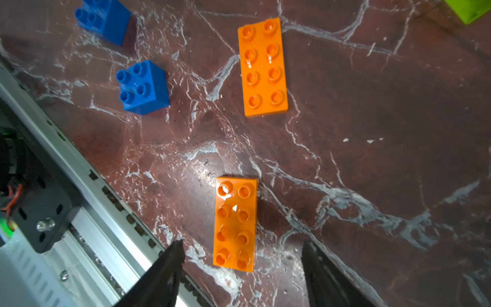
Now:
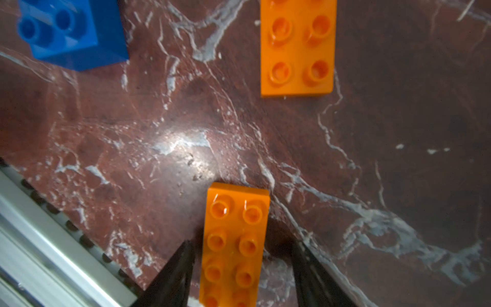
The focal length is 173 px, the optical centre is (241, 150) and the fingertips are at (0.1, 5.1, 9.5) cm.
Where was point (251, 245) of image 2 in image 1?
[245, 214]
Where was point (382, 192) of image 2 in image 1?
[339, 174]
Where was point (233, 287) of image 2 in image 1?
[235, 248]
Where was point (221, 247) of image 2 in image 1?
[225, 217]
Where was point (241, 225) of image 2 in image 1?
[237, 200]
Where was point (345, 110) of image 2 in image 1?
[302, 120]
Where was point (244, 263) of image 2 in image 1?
[241, 228]
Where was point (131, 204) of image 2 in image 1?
[169, 195]
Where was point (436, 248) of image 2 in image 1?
[392, 217]
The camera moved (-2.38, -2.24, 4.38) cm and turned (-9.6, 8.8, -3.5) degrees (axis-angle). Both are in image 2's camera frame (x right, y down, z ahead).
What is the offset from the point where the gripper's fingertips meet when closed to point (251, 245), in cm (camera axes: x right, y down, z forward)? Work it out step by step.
Same point in image 1: (245, 214)
Lens distortion: small
Without the rotation = (245, 214) rotated by (9.6, -8.8, 3.5) degrees = (216, 182)
Shift in y = 182 - 245 = -63 px
Pixels from centre = 182 - 150 = 32 px
Depth = (focal length · move down - pixels from centre · move ahead) / shift = (173 · (-2.24) - 32 · 4.38) / (-63) = (-387.52 - 140.16) / (-63) = -527.68 / (-63) = 8.4 cm
Right of the camera ≈ 0.5 cm
Down from the camera ≈ 4.3 cm
From the fingertips = (right, down, depth) - fingertips = (0.5, 4.3, 8.4) - (0.1, 5.1, 9.5) = (0.4, -0.8, -1.1) cm
Would closing now pinch that exact spot? maybe
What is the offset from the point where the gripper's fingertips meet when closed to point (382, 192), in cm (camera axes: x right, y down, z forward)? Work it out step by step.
Same point in image 1: (339, 174)
Lens distortion: small
Without the rotation = (339, 174) rotated by (9.6, -8.8, 3.5) degrees = (305, 149)
Shift in x = 305 - 382 = -77 px
Pixels from centre = 305 - 241 = 64 px
Depth = (focal length · move right - pixels from centre · move ahead) / shift = (173 · (-2.38) - 64 · 4.38) / (-77) = (-411.74 - 280.32) / (-77) = -692.06 / (-77) = 9.0 cm
Right of the camera ≈ 7.4 cm
Down from the camera ≈ 2.0 cm
From the fingertips = (right, down, depth) - fingertips = (7.4, 2.0, 9.0) - (0.1, 5.1, 9.5) = (7.3, -3.1, -0.5) cm
Would closing now pinch that exact spot? no
